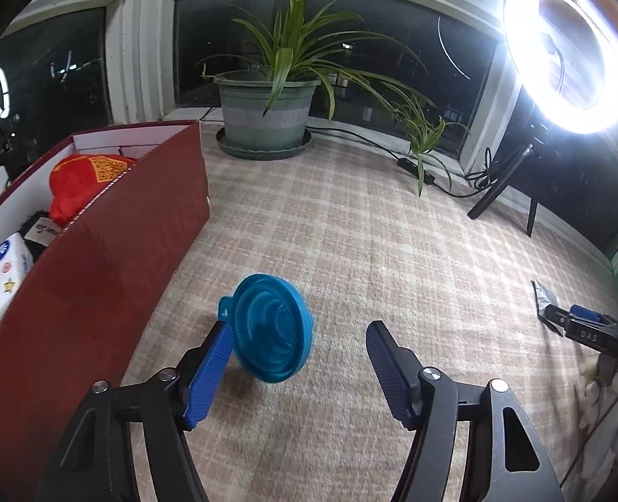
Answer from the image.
(1) what depth is point <125, 166> at
Solution: 14.4 centimeters
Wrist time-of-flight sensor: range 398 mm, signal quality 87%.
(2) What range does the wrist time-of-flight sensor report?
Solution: 398 mm.
(3) From where the camera is, is the red box at <102, 274> the more distant one compared to the blue collapsible silicone funnel at <273, 329>?
Solution: no
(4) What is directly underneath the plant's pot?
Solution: A round, dark saucer.
(5) whether point <109, 232> is farther from the viewer than point <246, 406>
Solution: no
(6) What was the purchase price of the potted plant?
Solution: The photo cannot show its price.
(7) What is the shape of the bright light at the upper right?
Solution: A ring.
(8) Please tell me the depth of point <141, 242> as seen from the camera.
Solution: 13.3 centimeters
